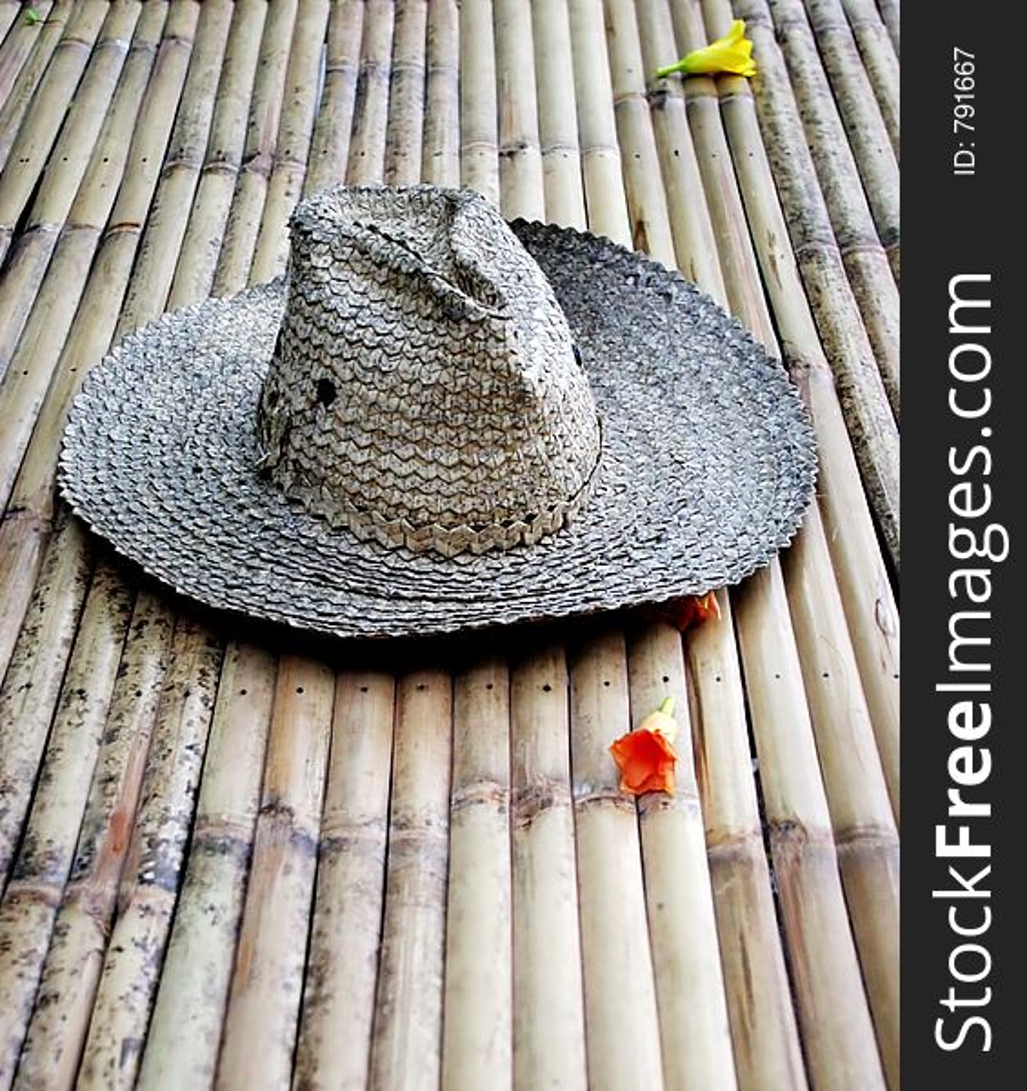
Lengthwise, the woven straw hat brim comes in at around 37.8 centimetres.
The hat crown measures 15.7 centimetres across.
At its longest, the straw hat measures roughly 36.3 centimetres.
